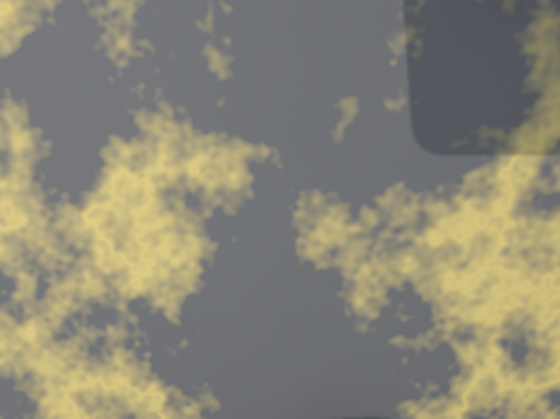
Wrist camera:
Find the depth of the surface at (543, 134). About 5.4 inches from the camera.
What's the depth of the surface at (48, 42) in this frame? Roughly 5.0 inches.
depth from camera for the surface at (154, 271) It's roughly 5.3 inches from the lens.
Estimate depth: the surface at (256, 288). 5.4 inches, roughly.
